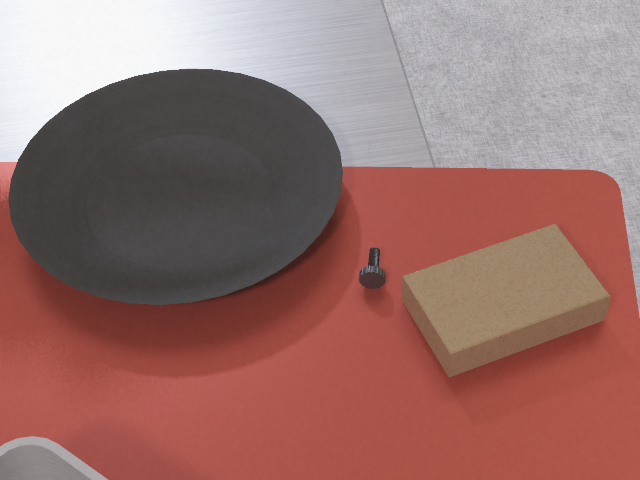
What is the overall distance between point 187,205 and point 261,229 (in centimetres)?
4.8

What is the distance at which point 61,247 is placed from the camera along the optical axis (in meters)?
0.687

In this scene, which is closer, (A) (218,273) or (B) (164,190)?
(A) (218,273)

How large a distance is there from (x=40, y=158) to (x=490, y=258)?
0.882 feet

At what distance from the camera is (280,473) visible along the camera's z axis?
0.601 m

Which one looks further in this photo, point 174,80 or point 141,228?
point 174,80

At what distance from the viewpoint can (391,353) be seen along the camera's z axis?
64.8cm

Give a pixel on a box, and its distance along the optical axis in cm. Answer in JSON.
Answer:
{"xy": [504, 299], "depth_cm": 64.2}

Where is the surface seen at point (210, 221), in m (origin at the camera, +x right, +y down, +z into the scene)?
(-0.062, -0.011, 0.710)

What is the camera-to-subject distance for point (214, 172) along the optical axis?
2.419 ft

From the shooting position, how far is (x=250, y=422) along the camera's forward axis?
0.622 metres

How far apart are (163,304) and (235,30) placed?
0.848ft

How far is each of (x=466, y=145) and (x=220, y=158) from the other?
4.042ft

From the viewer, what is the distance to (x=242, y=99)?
2.503 feet

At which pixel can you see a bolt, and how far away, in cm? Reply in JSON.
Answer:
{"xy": [373, 271], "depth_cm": 66.7}

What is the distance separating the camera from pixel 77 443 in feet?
2.024

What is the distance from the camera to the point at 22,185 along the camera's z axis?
2.338 ft

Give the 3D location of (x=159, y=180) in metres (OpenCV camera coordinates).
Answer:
(-0.094, -0.035, 0.734)

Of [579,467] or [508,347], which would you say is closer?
[579,467]
